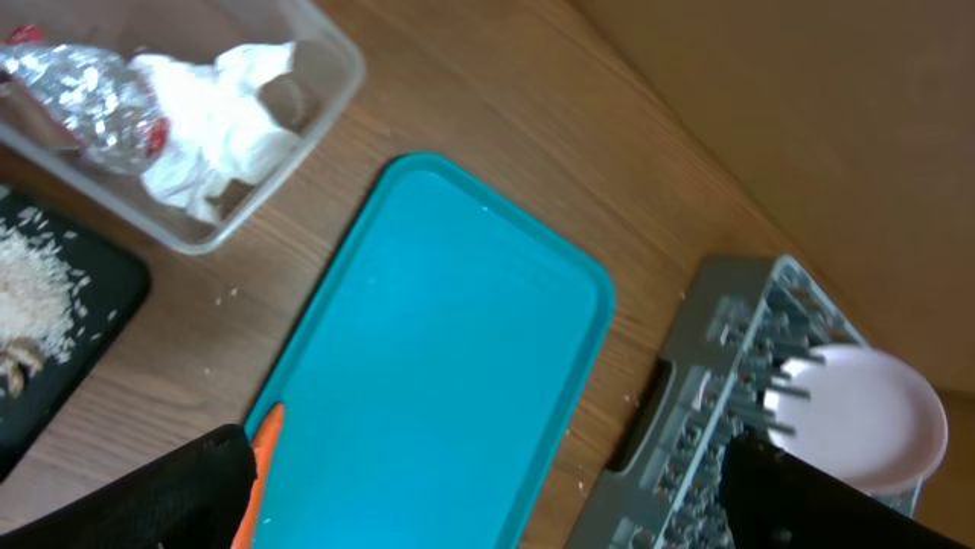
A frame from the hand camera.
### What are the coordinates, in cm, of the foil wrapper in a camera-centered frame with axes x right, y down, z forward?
(-26.8, -12.2, 33.4)

